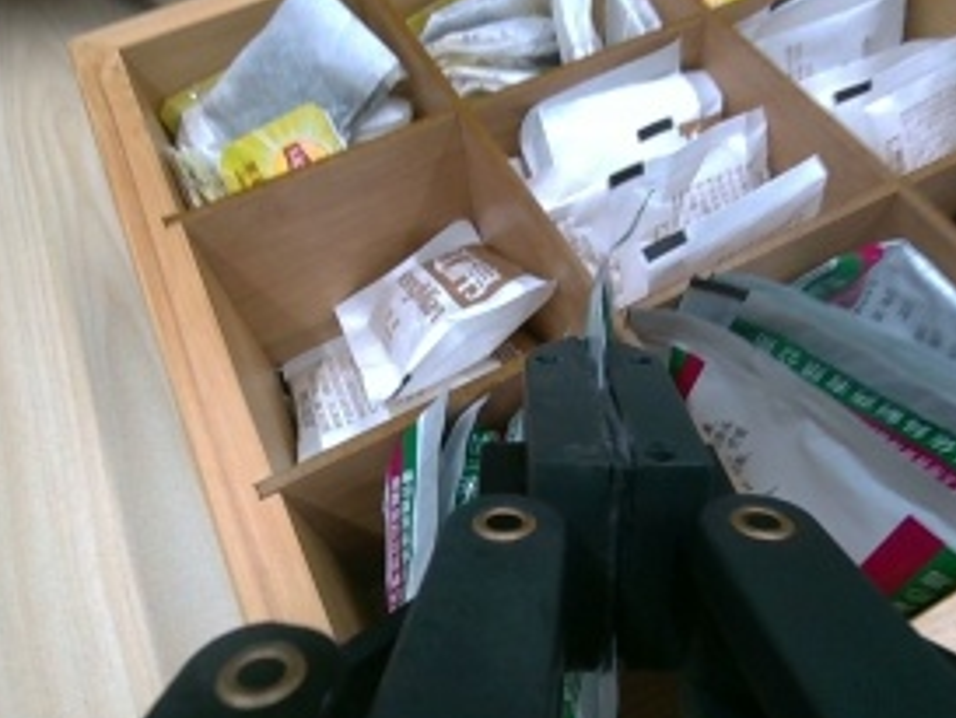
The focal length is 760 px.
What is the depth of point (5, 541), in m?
0.207
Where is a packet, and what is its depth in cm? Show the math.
Position in the image: (435, 313)
Edge pixels: (360, 367), (506, 263)
Size in pixels = sqrt((506 - 360)^2 + (367 - 263)^2) = 179 px
Real size: about 4.2 cm
Depth = focal length * real size / size in pixels = 760 * 4.2 / 179 = 17.8 cm
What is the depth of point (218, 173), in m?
0.196
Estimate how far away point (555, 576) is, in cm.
6.4
